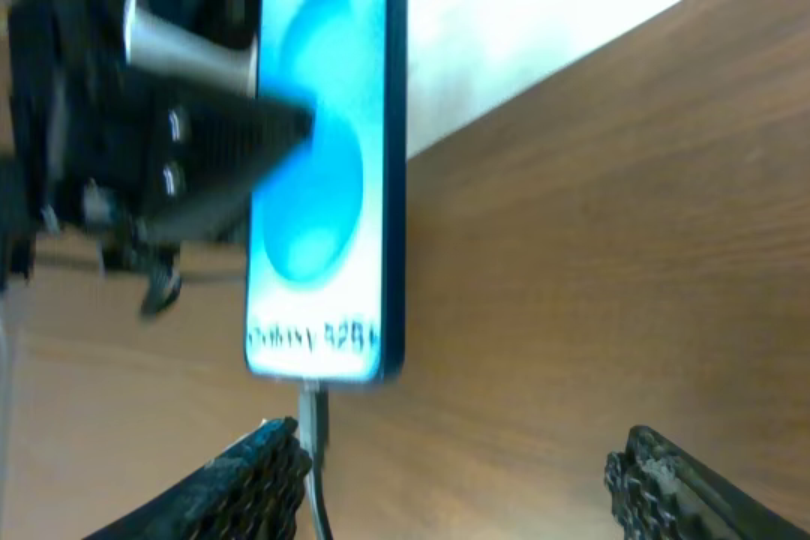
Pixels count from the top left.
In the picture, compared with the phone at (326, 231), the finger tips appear lower.
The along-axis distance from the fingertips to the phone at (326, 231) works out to 2.6 inches.
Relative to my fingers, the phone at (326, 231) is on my left.
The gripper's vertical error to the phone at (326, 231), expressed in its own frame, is 0.8 inches up.
